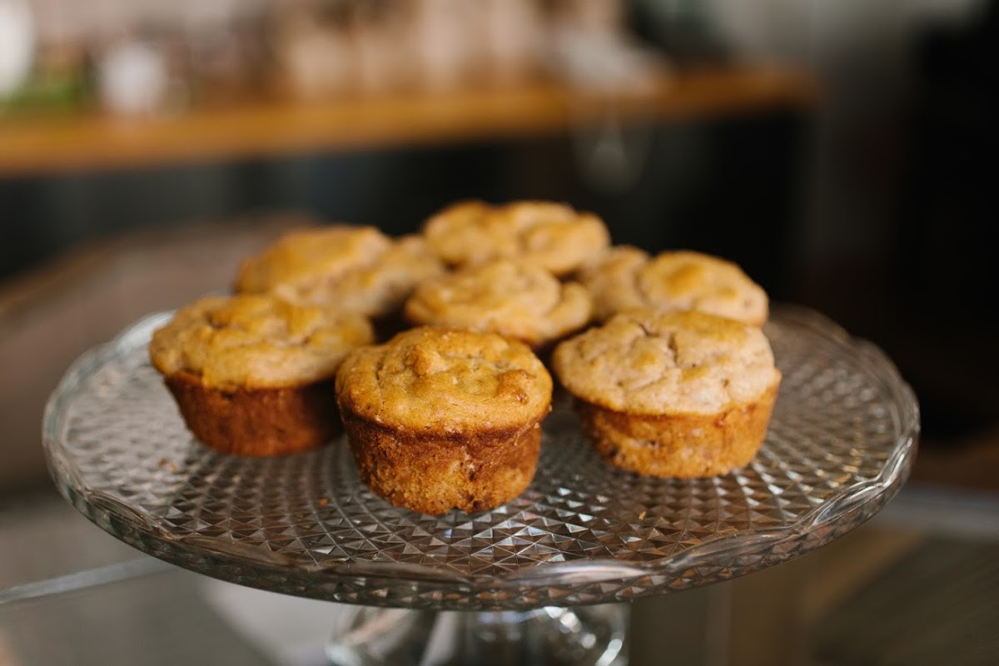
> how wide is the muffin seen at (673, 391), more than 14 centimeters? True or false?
False
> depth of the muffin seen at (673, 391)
About 50.7 centimeters
